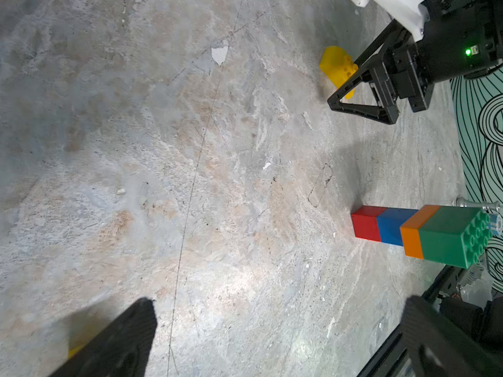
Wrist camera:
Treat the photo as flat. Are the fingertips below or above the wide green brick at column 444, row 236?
below

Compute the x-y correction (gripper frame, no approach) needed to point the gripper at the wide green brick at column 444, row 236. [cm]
15.9 centimeters right; 7.9 centimeters down

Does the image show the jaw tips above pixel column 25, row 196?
no

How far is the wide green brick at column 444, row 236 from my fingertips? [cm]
21.6 centimeters

